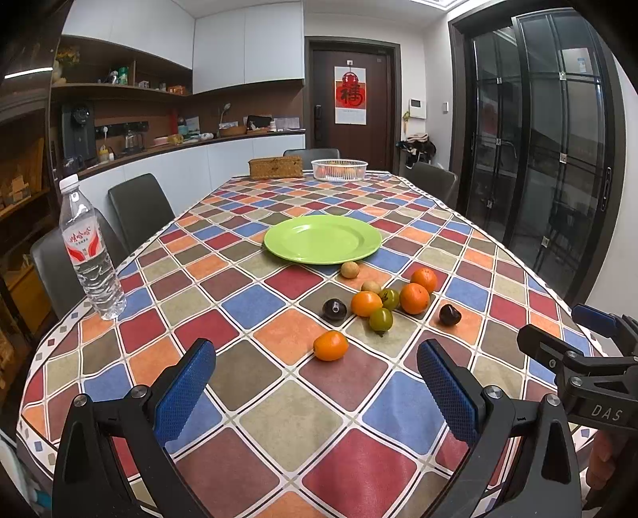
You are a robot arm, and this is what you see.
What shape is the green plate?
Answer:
Round, with a flat rim.
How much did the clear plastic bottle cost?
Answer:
I can't tell what the bottle cost just by looking at it.
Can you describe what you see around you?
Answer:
I'm facing a dining table with a colourful diamond-tile pattern, holding a green plate, some small fruits, a bottle of clear liquid and two baskets. Dark chairs stand around it, and behind are white cabinets, a counter with various items, a dark door with a red and white hanging, and a black-framed glass door. My black gripper jaws with blue pads are in the foreground.
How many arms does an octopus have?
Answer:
An octopus has eight arms.
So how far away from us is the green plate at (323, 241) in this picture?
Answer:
About 47.4 cm from the camera.
